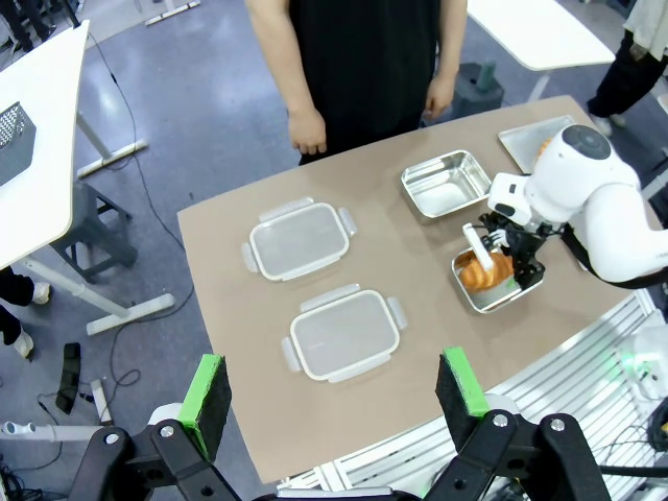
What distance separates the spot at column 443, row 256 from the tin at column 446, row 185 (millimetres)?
179

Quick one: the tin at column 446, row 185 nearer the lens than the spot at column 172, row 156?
yes

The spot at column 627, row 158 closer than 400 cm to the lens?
yes

